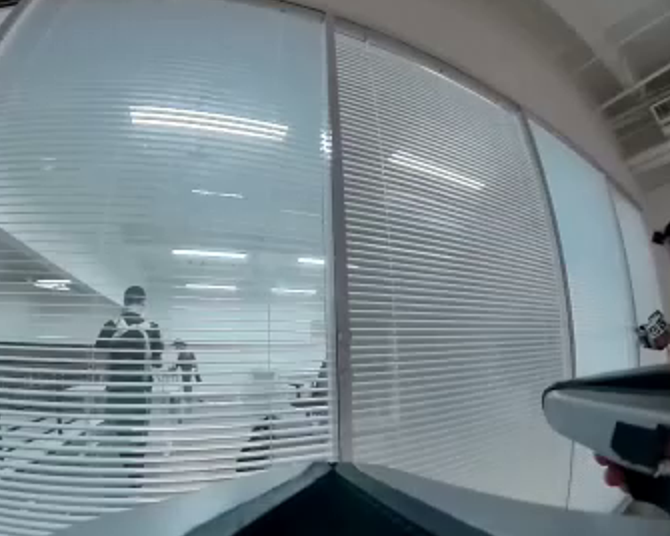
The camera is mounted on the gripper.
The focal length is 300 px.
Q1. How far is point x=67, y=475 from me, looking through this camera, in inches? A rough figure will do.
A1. It's 14 in away.

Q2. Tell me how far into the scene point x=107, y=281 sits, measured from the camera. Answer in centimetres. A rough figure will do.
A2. 52 cm from the camera.

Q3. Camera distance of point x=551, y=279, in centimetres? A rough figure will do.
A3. I'd say 105 cm.

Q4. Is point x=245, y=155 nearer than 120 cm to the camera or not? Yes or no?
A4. yes

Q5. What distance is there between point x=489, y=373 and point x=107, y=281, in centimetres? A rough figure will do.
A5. approx 99 cm

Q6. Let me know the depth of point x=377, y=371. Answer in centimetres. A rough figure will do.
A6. About 67 cm from the camera.

